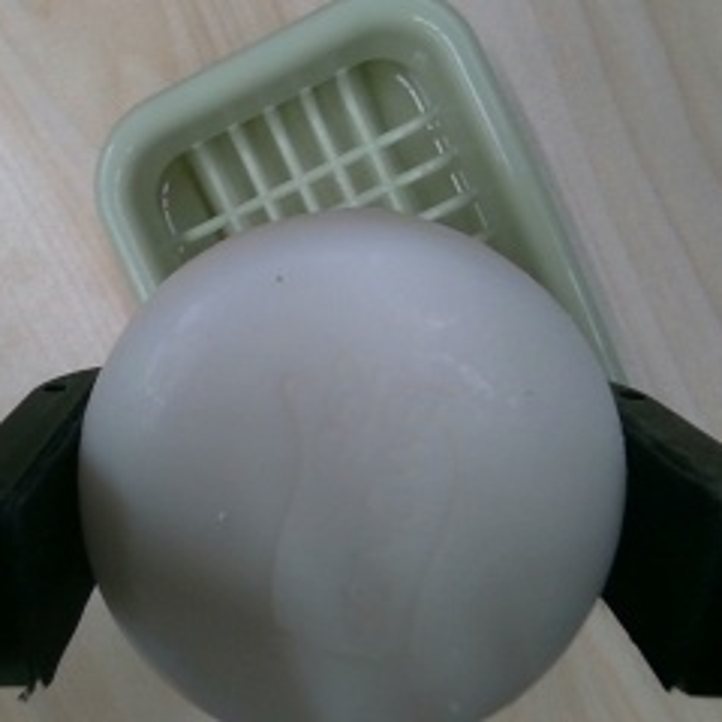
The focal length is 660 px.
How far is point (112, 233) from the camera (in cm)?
13.8
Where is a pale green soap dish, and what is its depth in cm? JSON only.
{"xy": [350, 115], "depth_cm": 14.6}
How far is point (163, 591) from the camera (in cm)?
7.3
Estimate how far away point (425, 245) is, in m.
0.072
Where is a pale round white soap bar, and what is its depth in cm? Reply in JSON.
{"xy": [353, 473], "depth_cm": 6.8}
